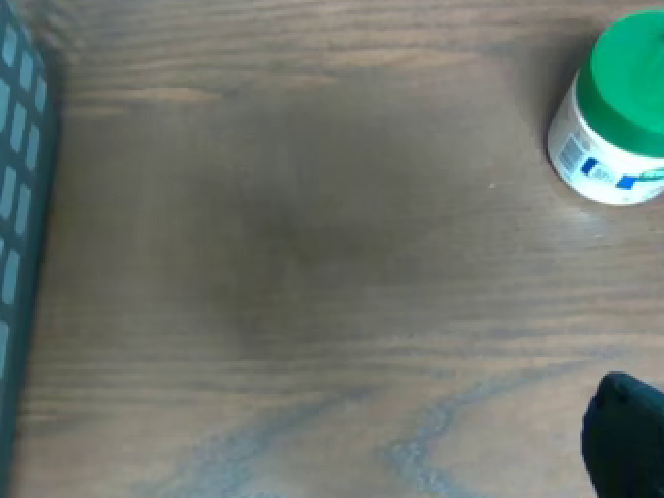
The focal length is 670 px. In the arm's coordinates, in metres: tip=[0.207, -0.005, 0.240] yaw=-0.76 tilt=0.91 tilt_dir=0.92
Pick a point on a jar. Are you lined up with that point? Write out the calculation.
Jar: at (654, 101)
Where the gripper would land if it went straight down: (325, 468)
Offset right in the image ≈ 0.150 m
Offset up in the image ≈ 0.144 m
Image right, in the arm's axes = (cos(yaw), sin(yaw)) = (cos(-0.76), sin(-0.76)) = (0.725, -0.689)
Image up, in the arm's axes = (-sin(yaw), cos(yaw)) = (0.689, 0.725)
Move = offset right × image right + offset up × image up = 0.150 × (0.725, -0.689) + 0.144 × (0.689, 0.725) = (0.208, 0.001) m
Goal = tip + move = (0.207, -0.005) + (0.208, 0.001) = (0.415, -0.004) m
Distance to move = √(0.208² + 0.001²) = 0.208 m
Lined up (within 0.02 m)? 0.208 ≥ 0.02, so no
